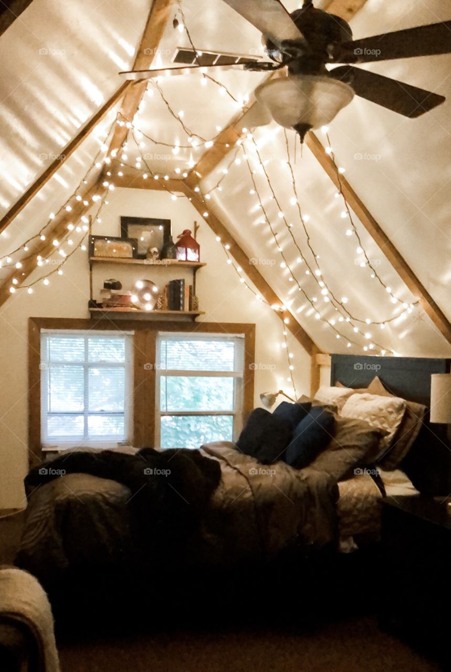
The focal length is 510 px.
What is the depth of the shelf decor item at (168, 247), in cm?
471.5
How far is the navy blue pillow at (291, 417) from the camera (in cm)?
359.2
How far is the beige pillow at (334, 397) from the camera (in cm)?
402.3
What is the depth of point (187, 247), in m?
4.688
